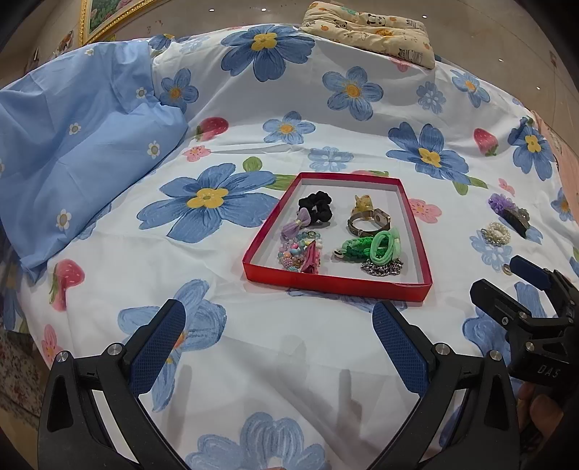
What's the camera's distance to the purple bow at (301, 225)?
A: 19.0 cm
B: 11.3 cm
C: 6.7 cm
D: 32.0 cm
=> D
What's the as-the-crow-flies distance from the purple bow at (301, 225) to the shallow red tray at (266, 231)?
A: 2.7 cm
B: 1.5 cm
C: 5.1 cm
D: 0.8 cm
=> C
From where the camera stands, is the black scrunchie at (316, 206) or the shallow red tray at (266, 231) closer?
A: the shallow red tray
B: the black scrunchie
=> A
